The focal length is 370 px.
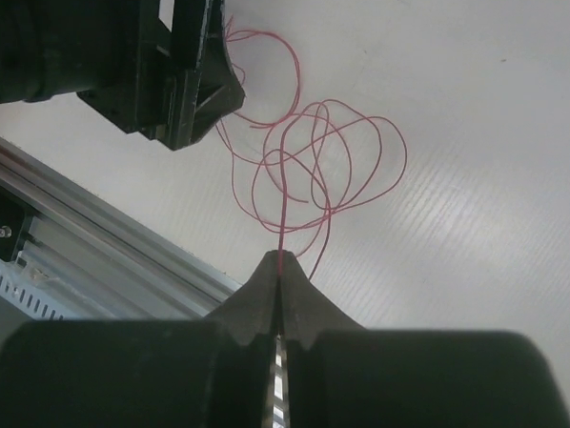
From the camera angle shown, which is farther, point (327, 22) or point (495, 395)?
point (327, 22)

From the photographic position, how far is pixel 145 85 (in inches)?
7.38

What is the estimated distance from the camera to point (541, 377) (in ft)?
0.106

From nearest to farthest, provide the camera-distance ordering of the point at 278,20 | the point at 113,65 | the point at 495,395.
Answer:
the point at 495,395
the point at 113,65
the point at 278,20

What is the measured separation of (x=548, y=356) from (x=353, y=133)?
0.235 meters

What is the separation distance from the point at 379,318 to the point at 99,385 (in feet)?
1.036

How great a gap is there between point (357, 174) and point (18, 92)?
23.6 centimetres

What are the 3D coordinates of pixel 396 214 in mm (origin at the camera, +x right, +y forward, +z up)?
(92, 308, 0)

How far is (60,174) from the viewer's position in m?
0.379

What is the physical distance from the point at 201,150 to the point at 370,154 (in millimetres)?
151

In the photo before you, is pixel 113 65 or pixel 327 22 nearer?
pixel 113 65

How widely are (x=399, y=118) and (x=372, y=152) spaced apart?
3.4 cm

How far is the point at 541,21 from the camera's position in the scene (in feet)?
0.897

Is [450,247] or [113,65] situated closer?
[113,65]

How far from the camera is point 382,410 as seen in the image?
30 millimetres

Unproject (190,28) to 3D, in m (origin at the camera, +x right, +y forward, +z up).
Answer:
(-0.047, 0.183, 0.092)

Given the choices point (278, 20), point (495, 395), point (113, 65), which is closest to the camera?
point (495, 395)

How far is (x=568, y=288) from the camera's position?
281mm

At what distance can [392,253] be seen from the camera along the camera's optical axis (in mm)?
312

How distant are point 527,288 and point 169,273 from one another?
1.029 ft

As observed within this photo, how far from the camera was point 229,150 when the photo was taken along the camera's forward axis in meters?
0.336

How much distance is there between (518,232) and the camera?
0.286 m

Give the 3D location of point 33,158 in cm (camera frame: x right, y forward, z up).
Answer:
(-26.1, 38.3, 5.8)
